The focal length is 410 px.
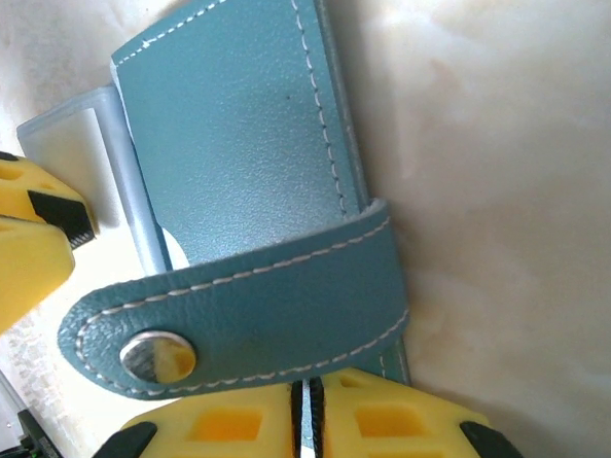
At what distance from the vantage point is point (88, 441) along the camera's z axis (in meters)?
0.300

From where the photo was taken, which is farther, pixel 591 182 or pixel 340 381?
pixel 340 381

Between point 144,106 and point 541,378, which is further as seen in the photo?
point 144,106

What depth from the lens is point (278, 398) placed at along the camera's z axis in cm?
7.1

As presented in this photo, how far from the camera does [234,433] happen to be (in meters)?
0.071

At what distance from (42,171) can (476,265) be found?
0.459 ft

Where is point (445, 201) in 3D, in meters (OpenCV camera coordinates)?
(0.022, -0.004, 0.064)

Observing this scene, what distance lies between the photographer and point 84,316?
57 mm

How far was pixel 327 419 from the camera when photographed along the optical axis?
65 millimetres

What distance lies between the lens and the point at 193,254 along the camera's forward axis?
102mm

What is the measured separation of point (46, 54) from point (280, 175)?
137 mm

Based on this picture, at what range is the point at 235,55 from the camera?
72mm

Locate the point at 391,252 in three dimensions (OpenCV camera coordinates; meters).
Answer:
(0.014, 0.004, 0.065)

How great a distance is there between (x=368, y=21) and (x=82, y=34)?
11.0cm

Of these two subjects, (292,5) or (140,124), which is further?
(140,124)

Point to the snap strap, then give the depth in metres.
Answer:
(237, 320), 0.058 metres

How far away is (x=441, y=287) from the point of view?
69 millimetres
